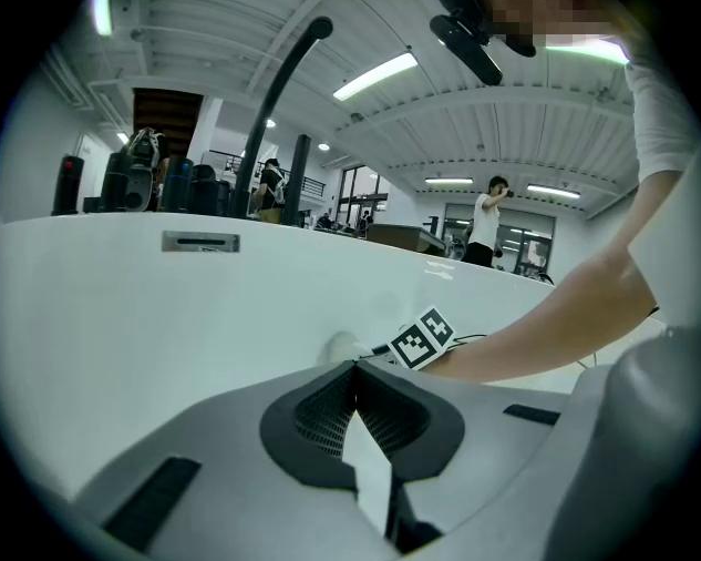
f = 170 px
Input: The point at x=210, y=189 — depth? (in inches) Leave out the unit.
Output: 44.9
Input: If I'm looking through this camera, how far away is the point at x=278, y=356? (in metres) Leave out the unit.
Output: 0.287
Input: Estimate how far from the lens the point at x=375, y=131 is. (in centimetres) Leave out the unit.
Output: 254.2
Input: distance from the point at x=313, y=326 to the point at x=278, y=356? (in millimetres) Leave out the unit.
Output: 90
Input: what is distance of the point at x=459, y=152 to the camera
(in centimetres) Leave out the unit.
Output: 255.9
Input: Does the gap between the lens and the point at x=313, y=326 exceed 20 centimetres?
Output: Yes.
